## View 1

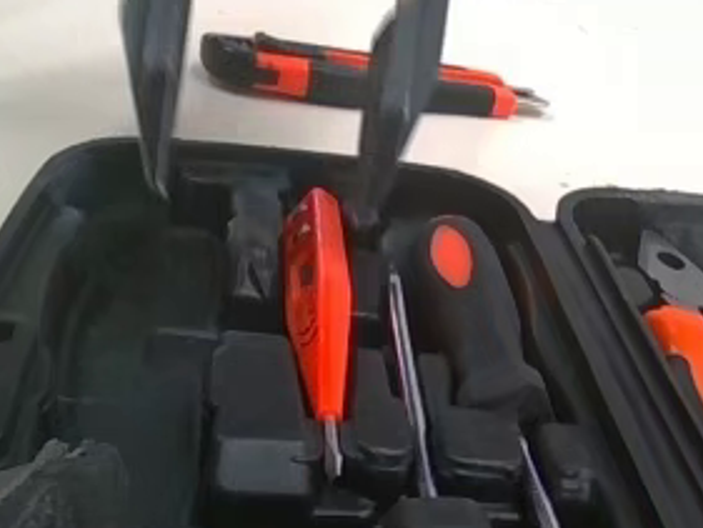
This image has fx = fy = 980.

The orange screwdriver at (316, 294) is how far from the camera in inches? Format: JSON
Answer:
{"value_in": 9.3}
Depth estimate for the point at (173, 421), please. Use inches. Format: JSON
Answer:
{"value_in": 8.5}
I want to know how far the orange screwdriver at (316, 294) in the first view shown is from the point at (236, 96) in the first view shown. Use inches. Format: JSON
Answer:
{"value_in": 7.7}
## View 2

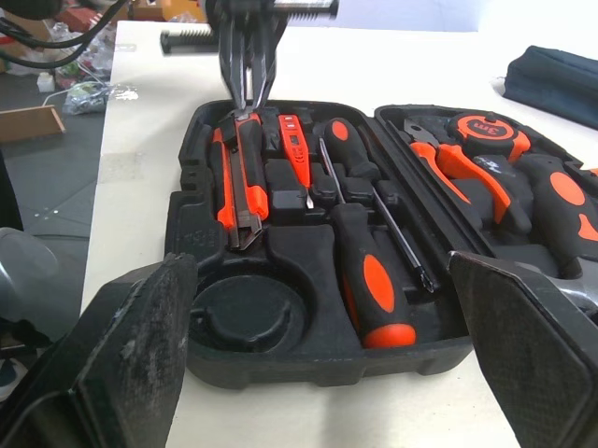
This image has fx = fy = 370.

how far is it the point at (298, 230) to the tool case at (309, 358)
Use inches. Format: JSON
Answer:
{"value_in": 3.0}
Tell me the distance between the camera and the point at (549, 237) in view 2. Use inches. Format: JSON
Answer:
{"value_in": 8.2}
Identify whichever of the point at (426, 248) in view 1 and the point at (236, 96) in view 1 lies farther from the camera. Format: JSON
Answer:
{"value": "point at (236, 96) in view 1"}
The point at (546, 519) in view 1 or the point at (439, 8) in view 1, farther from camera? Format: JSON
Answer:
{"value": "point at (439, 8) in view 1"}
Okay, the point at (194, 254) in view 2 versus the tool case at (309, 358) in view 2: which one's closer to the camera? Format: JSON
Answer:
{"value": "tool case at (309, 358) in view 2"}
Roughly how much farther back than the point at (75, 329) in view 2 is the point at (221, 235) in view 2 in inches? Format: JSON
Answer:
{"value_in": 4.9}
